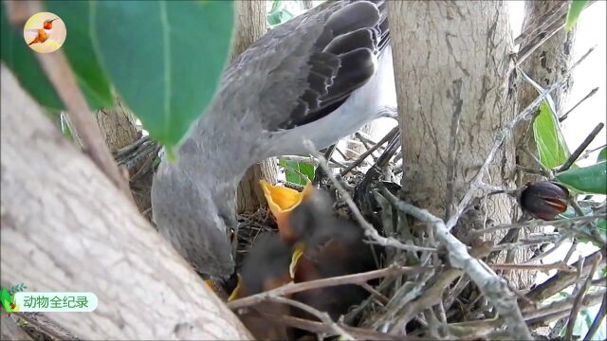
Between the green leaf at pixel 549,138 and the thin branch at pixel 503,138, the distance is 30mm.
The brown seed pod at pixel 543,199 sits 314mm from the camera.
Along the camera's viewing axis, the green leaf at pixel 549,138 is 344mm out.
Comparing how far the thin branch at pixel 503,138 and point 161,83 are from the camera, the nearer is point 161,83.
